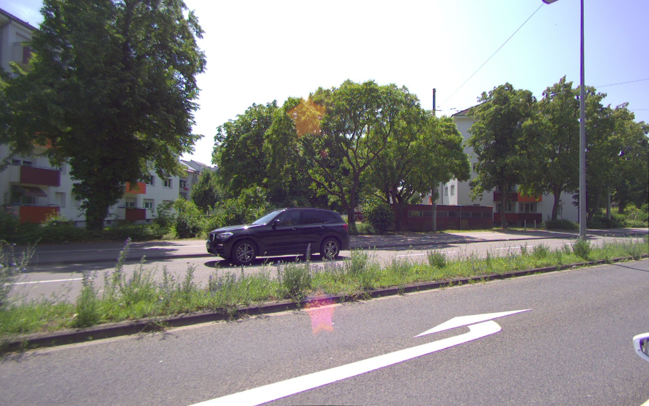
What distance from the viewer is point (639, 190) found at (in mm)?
49134

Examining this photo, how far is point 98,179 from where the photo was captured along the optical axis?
48.3 feet

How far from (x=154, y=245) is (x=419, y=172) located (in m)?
19.9

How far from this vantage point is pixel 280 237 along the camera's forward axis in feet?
33.3

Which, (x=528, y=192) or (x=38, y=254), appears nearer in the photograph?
(x=38, y=254)

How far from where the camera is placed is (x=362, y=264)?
5953mm

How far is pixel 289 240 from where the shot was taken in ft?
33.6

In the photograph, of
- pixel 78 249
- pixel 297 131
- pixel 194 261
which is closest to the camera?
pixel 194 261

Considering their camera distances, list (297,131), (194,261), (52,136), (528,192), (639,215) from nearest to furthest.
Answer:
(194,261)
(52,136)
(297,131)
(528,192)
(639,215)

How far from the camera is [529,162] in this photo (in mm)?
28113

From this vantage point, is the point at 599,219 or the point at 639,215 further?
the point at 639,215

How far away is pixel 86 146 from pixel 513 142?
32.4 m

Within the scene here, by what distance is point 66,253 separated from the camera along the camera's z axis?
10.3 metres

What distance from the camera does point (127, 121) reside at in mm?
15491

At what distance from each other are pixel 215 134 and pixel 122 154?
17.7 metres

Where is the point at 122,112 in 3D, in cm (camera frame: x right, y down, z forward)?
(-865, -378, 1412)

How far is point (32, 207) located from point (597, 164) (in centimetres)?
4659

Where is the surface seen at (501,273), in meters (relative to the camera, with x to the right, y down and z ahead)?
(3.92, 1.47, 7.49)

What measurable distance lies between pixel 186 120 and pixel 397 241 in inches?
440

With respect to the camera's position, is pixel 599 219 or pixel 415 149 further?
pixel 599 219

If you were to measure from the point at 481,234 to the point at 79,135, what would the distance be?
2192 centimetres

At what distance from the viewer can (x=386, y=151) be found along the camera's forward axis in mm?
21730

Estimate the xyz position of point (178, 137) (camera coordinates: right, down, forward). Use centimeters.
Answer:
(-748, -330, 1674)
